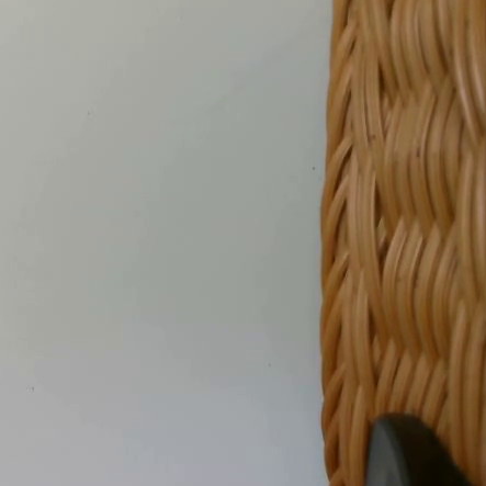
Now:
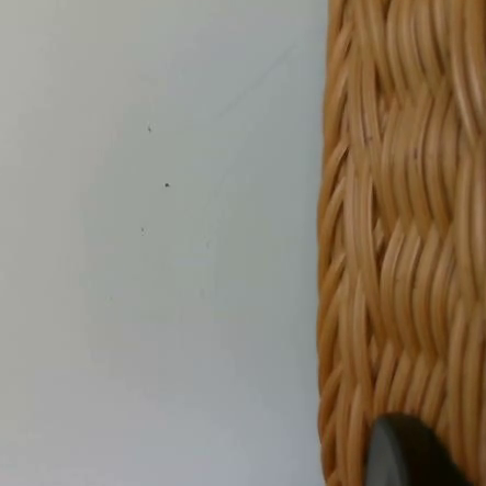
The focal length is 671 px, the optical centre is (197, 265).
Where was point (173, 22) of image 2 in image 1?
out of view
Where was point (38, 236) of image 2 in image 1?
[223, 161]
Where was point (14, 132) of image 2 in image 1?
[214, 64]
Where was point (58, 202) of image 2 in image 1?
[243, 133]
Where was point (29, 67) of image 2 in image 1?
[233, 7]
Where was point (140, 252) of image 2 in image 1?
[308, 189]
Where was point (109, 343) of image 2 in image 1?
[271, 267]
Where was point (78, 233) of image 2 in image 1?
[257, 163]
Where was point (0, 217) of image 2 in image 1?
[194, 140]
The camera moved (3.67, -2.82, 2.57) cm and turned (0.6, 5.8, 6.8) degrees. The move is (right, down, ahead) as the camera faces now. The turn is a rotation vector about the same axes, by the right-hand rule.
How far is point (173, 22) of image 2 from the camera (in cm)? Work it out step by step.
Match in image 1: out of view, so can't triangulate
Depth by eye ≈ 28.0 cm
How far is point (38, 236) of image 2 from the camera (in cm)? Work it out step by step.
Match in image 1: (223, 161)
Lens distortion: small
Corrected for the turn = (223, 161) rotated by (-0.6, -5.8, -6.8) degrees = (143, 170)
Shift in x = 143 - 38 = 105 px
Pixels from centre = 143 - 197 = -54 px
Depth = (focal length × move right - pixels from centre × move ahead) / shift = (671 × 3.67 - (-54) × 2.57) / 105 = (2462.57 - (-138.78)) / 105 = 2601.35 / 105 = 24.8 cm
